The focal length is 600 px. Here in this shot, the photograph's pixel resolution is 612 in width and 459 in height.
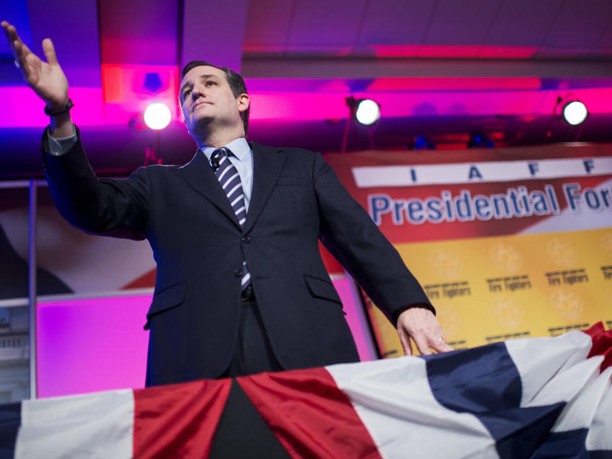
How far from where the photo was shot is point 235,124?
1717 mm

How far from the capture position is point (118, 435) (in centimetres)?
92

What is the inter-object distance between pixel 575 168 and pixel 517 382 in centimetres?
344

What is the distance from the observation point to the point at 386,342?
3182 mm

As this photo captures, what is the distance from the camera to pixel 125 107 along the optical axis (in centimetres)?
362

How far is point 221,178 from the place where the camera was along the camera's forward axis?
153cm

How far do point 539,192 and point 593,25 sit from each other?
1.11 m

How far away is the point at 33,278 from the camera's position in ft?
11.4

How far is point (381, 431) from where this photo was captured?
1.03 metres

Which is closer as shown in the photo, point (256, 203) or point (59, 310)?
point (256, 203)

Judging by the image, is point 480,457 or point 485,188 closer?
point 480,457

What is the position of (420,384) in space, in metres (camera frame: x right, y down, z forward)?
(0.21, 0.28, 1.10)

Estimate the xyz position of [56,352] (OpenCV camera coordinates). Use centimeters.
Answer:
(-137, 67, 327)

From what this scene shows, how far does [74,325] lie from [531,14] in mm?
3298

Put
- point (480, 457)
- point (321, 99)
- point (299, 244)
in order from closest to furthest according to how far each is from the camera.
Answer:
point (480, 457) → point (299, 244) → point (321, 99)

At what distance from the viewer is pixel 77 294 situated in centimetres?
348

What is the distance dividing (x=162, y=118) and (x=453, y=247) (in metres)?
1.90

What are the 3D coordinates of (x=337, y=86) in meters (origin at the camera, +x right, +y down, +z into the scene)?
(0.20, -0.91, 3.81)

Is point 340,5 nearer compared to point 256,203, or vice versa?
point 256,203

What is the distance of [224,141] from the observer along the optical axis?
5.54 feet

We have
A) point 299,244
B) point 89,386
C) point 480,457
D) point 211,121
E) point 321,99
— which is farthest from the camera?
point 321,99

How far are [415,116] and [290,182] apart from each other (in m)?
2.86

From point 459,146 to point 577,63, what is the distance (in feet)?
3.15
